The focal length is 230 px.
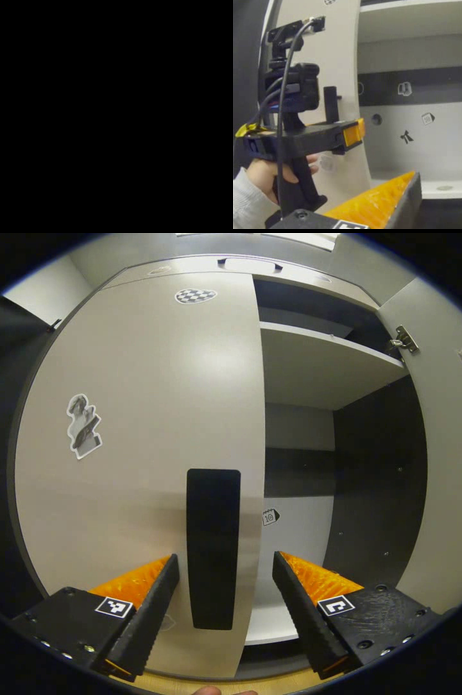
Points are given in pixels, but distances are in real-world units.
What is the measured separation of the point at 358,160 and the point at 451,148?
0.38 m

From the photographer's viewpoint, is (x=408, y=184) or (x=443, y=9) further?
(x=443, y=9)

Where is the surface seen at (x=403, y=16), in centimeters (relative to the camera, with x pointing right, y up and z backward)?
(10.9, 25.4, -45.0)

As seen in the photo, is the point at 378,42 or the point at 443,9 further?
the point at 378,42

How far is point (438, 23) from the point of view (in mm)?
484

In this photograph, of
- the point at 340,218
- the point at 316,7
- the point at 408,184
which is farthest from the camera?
the point at 316,7

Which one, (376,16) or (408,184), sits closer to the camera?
(408,184)

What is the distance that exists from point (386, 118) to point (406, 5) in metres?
0.46

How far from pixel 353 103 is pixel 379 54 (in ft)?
1.20

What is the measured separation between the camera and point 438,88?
0.65m

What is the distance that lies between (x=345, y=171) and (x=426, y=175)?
1.239 feet

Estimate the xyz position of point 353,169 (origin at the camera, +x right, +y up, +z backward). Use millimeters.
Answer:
(5, -131, -469)

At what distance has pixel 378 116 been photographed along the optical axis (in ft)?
2.55

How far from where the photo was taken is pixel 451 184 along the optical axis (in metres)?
0.49

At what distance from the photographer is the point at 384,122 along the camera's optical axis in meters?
0.77

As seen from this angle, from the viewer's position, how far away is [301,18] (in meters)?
0.50

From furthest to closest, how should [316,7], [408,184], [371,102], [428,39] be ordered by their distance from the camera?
[371,102] > [428,39] > [316,7] > [408,184]

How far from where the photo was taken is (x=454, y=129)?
0.65 m

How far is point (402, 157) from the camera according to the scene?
755mm

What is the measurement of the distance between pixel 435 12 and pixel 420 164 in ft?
1.83

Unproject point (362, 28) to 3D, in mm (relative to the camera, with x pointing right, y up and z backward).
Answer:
(23, 256, -562)

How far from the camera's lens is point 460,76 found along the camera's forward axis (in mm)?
602

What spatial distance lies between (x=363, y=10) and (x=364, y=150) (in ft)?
1.08
